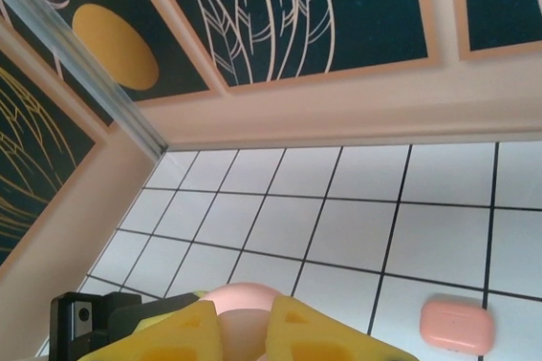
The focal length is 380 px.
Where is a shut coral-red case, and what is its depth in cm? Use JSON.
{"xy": [456, 325], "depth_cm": 34.7}
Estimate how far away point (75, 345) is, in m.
0.158
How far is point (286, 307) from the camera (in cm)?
8.4
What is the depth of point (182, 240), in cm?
62.6
